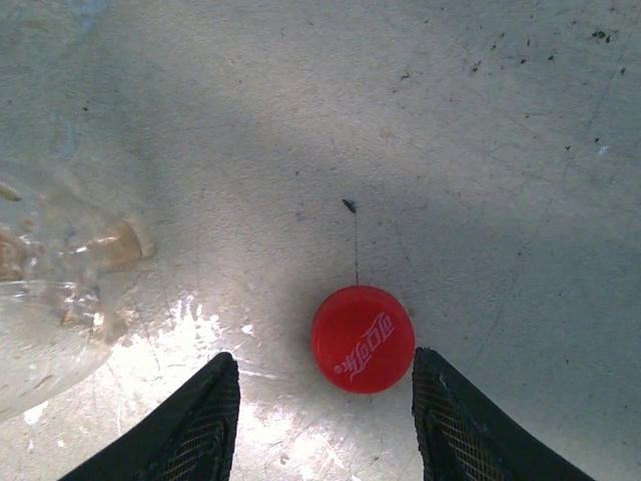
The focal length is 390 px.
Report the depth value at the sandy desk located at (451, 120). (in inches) 4.6 in.
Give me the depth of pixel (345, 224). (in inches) 4.7 in.
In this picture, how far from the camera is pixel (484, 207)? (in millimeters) 118 mm.
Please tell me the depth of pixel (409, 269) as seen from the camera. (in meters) 0.119 m.
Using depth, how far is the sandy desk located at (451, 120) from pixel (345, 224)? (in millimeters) 44 mm.
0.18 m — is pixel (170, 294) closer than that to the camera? Yes.
